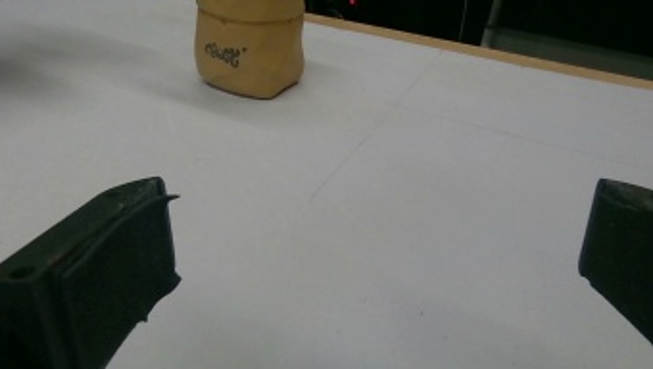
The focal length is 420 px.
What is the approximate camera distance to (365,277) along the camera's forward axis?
0.607ft

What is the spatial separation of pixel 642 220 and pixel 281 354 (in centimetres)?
12.4

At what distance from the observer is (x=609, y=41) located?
1.43 metres

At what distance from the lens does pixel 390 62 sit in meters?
0.40

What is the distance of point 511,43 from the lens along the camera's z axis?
1575 mm

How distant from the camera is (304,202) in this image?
0.23 metres

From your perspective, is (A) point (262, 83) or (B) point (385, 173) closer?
(B) point (385, 173)

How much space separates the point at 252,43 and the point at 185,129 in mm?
77

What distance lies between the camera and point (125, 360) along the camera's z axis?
0.15 metres

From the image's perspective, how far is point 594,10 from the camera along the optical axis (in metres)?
1.41

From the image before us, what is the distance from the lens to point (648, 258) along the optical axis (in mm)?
73

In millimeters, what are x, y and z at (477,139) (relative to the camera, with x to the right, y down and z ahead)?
(104, -31, 284)

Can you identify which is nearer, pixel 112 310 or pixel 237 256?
pixel 112 310

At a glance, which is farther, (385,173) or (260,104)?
(260,104)

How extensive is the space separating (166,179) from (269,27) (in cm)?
13.0

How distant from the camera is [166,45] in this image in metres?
0.41

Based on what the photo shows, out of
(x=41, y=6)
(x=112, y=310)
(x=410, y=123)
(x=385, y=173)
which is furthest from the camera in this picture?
(x=41, y=6)

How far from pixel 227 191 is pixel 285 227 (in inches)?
1.72

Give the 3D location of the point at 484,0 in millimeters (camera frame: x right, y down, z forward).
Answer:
(598, -692, 1541)

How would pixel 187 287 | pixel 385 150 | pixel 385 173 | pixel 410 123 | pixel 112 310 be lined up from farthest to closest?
1. pixel 410 123
2. pixel 385 150
3. pixel 385 173
4. pixel 187 287
5. pixel 112 310

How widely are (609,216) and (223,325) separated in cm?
13.6

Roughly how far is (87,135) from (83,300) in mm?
244

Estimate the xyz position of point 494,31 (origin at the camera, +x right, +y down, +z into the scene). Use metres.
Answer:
(0.645, -0.587, 1.569)
